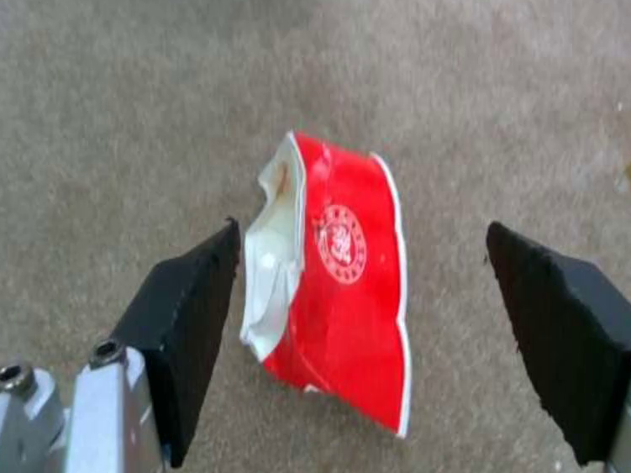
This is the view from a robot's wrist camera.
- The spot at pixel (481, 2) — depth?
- about 45.0 centimeters
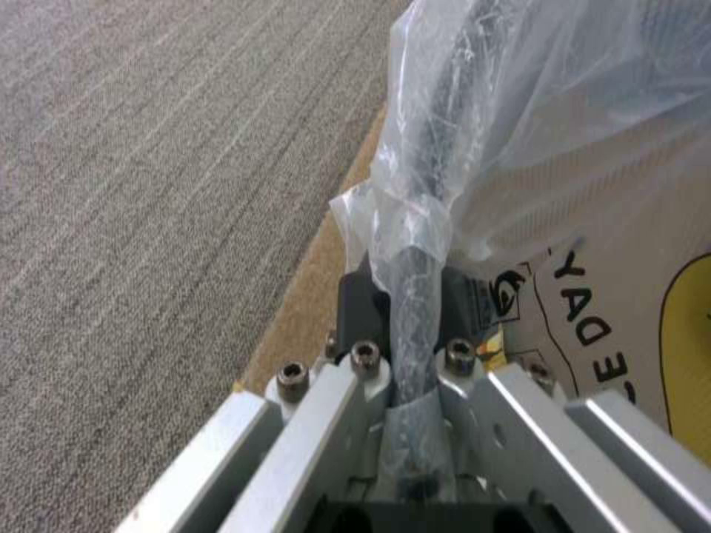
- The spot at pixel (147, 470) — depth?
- about 33.2 centimeters
